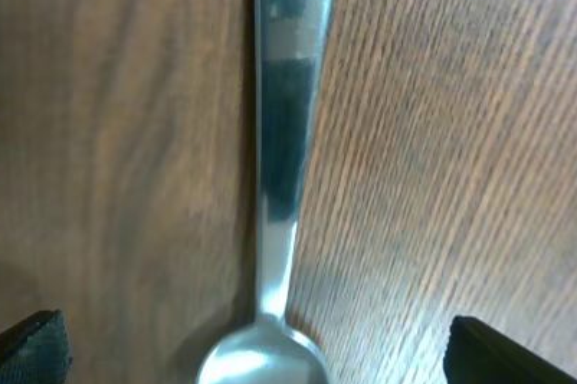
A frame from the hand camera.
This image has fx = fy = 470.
* **end effector tip to the spoon distance:** 2.0 inches
